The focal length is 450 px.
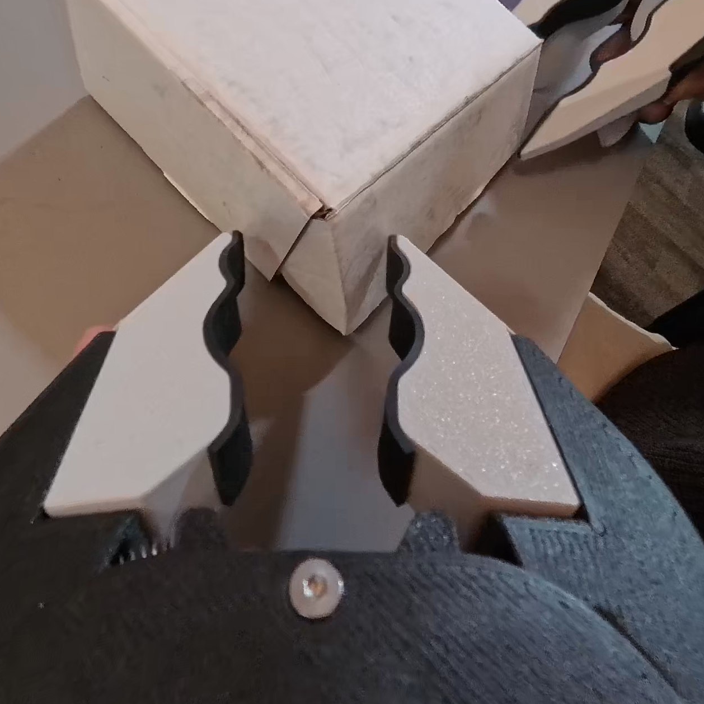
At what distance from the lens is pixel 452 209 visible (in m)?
0.194

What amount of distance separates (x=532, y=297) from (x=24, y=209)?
8.36 inches

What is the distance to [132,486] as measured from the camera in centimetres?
6.6

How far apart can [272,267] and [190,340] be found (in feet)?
0.232

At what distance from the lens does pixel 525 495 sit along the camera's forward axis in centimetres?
6.9

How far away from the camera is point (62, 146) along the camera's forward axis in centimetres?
14.8

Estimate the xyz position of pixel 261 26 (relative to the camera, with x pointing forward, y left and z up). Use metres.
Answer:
(0.128, 0.029, 0.105)

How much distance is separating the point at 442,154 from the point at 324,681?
152 mm

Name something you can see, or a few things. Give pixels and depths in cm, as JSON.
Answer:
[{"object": "scuffed white cardboard mailer box", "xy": [297, 87], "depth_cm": 12.7}]

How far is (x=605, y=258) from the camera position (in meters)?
1.404

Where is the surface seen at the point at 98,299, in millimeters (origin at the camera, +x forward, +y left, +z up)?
(143, 84, 19)

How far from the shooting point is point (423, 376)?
0.280 feet

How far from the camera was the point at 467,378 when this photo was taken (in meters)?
0.086

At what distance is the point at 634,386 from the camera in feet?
0.987

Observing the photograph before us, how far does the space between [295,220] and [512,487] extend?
0.090 m
